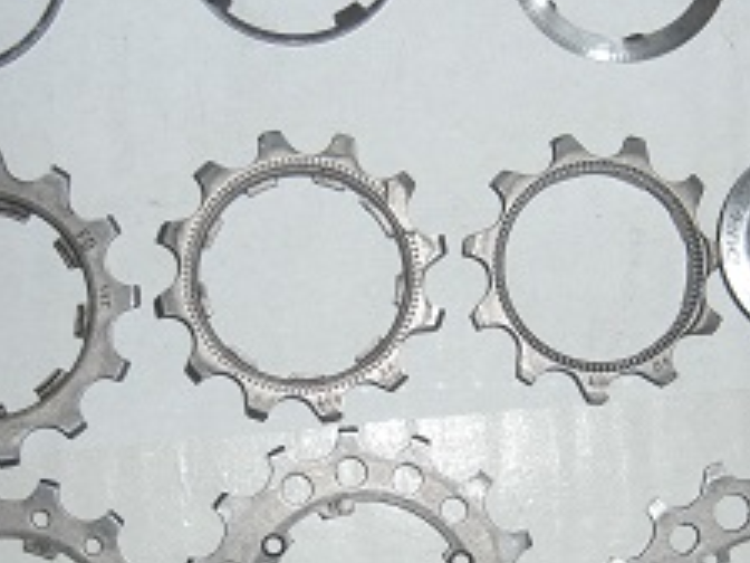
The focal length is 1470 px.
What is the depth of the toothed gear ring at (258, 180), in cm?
25.4
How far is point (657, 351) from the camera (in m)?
0.253
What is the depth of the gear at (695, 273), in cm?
25.5
